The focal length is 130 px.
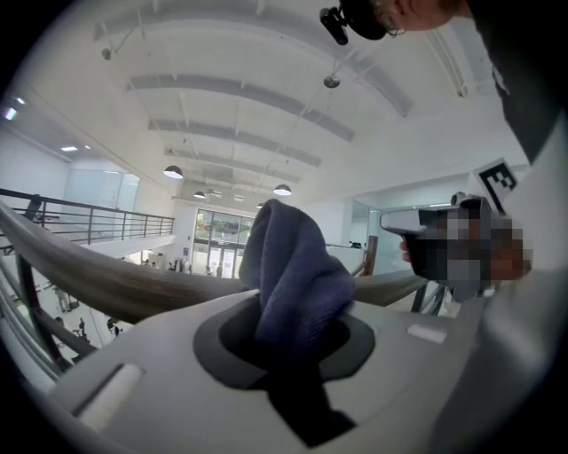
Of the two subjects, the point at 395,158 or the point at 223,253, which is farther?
the point at 223,253

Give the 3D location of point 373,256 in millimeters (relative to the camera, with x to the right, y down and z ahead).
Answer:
(1482, 485, 1935)

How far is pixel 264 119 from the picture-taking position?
2310 millimetres

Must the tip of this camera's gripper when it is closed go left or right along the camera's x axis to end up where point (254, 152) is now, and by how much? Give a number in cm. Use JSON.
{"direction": "left", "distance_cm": 80.0}

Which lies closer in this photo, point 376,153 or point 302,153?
point 376,153

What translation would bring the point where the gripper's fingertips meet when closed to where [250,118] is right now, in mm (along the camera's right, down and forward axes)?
(-676, -2329, 2196)

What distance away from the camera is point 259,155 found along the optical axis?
11.629ft

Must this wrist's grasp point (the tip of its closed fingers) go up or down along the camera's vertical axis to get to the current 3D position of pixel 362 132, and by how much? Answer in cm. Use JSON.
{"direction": "up", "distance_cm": 198.0}

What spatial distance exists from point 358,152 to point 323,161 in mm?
1238

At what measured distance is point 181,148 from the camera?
10.215 feet

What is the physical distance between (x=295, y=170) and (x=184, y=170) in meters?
4.119

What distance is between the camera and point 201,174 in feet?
14.910

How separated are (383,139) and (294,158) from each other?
211.2cm

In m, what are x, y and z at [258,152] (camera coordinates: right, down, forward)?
(-0.663, -2.076, 3.384)

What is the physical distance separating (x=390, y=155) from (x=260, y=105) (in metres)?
2.356

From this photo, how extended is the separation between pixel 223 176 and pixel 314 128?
12.821 feet

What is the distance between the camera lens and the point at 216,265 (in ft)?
19.402

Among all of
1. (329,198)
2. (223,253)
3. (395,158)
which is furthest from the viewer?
(223,253)

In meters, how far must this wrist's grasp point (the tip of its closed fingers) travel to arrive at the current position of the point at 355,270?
2.226

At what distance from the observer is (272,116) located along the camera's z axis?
7.293 feet

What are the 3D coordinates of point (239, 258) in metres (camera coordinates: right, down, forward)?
(-2.141, 1.540, 6.325)

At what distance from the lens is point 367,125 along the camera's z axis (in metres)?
1.943

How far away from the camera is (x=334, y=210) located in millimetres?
3088

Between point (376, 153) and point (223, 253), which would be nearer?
point (376, 153)

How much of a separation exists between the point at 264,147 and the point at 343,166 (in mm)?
1921

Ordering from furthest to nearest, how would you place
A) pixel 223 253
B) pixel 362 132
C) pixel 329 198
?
pixel 223 253 > pixel 329 198 > pixel 362 132

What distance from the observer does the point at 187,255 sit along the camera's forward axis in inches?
209.27
